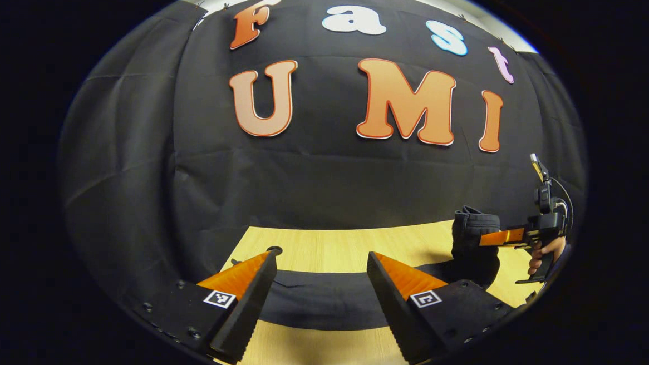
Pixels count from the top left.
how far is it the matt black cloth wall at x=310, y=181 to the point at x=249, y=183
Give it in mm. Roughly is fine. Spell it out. two hundred forty-six millimetres
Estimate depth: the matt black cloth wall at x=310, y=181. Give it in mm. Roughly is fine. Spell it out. six hundred thirty-one millimetres
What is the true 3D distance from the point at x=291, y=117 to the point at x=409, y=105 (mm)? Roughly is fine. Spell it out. four hundred six millimetres
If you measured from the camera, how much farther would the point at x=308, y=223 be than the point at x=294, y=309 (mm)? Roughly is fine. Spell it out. three hundred eighty-nine millimetres
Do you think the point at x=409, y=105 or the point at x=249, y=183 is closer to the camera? the point at x=409, y=105
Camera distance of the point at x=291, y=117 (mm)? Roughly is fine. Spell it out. five hundred forty-six millimetres
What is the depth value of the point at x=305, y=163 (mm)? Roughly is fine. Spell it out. six hundred five millimetres
